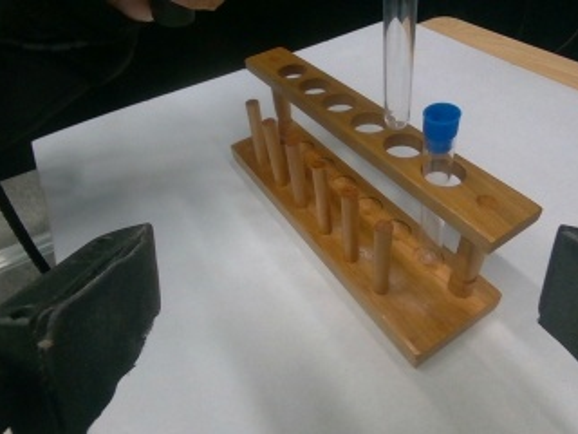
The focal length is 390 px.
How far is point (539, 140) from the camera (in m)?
0.350
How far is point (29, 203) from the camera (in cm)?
133.3
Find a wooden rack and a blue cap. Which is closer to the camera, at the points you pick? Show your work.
Wooden rack: at (425, 297), depth ≈ 23.2 cm
Blue cap: at (439, 113), depth ≈ 17.6 cm
Compare the depths: 17.6 < 23.2
Answer: blue cap
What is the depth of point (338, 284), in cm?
26.1
